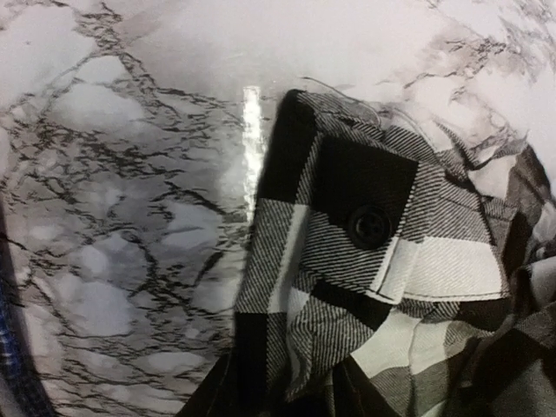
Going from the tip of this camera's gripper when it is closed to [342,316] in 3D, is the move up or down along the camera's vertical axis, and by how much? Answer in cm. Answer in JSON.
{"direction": "up", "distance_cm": 2.4}

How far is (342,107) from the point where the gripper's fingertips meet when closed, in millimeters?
92

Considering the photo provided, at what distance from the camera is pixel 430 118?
107 mm

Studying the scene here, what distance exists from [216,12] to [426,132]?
0.092 metres

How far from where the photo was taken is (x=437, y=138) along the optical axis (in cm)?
10.8

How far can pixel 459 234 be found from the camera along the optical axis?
0.079m

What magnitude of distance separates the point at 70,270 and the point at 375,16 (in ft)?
0.491

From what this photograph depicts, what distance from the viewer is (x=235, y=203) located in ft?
0.303

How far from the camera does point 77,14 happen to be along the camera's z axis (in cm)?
7.0

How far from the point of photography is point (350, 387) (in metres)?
0.067

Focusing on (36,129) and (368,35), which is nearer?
(36,129)

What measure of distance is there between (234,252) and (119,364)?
63 mm

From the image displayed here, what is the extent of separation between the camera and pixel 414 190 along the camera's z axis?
2.96 inches

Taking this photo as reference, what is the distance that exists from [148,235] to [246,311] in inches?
1.58

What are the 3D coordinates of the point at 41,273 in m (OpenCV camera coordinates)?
(-0.085, 0.021, 0.078)

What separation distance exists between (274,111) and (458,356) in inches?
5.97

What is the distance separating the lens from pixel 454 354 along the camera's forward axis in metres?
0.125

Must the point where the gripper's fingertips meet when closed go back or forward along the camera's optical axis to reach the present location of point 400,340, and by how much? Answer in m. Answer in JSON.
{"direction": "forward", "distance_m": 0.019}

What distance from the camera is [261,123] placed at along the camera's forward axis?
91 mm

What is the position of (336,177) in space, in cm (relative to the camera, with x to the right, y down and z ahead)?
(1.5, -1.0, 8.2)

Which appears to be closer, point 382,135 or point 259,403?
point 259,403

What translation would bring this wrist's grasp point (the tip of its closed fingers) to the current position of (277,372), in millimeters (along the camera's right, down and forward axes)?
(-3, -3, -8)

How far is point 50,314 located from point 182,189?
0.228 ft

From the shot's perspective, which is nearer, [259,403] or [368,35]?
[259,403]

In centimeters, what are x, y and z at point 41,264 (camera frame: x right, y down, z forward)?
(-8.5, 1.8, 7.7)
